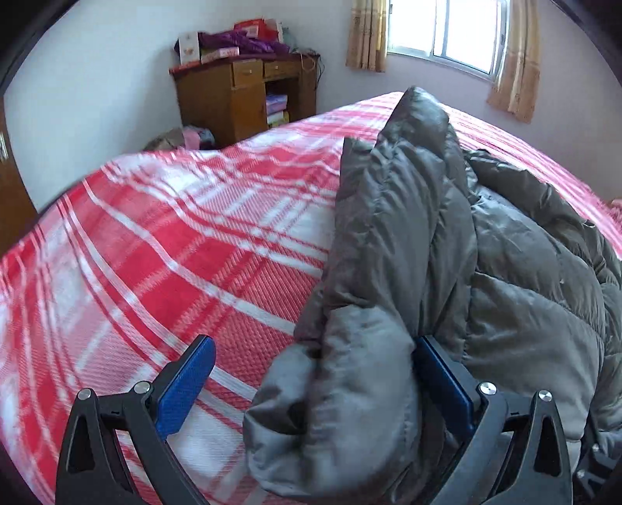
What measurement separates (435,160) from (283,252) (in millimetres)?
115

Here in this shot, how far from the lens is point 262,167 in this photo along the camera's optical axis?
24.4 centimetres

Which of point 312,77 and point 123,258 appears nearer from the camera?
point 123,258

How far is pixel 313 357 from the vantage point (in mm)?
92

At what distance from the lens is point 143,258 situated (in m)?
0.139

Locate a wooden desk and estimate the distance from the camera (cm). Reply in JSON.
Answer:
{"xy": [241, 97], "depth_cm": 113.5}

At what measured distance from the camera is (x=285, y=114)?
170.2 cm

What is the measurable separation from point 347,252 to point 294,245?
7.0 cm

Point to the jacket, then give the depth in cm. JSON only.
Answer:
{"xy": [446, 241], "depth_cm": 10.1}

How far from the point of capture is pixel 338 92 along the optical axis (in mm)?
1757

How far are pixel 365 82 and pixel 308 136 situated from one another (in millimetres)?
1954

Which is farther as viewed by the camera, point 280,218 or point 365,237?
point 280,218

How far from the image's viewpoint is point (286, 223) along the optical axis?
176 millimetres

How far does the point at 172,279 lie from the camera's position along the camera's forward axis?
136mm

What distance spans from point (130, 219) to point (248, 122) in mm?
1481

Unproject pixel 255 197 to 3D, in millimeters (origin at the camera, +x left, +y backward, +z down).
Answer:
(51, -201, -62)

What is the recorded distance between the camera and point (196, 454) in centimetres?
7.5

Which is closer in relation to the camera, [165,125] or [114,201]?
[114,201]

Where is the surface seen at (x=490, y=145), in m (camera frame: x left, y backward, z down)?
(-0.477, -0.451, -0.332)
